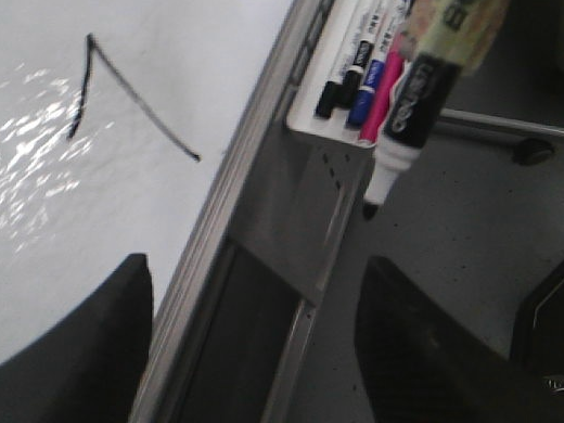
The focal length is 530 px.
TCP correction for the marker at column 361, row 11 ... Right by 11 centimeters and up by 1 centimeter.
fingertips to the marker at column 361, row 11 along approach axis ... 43 centimeters.
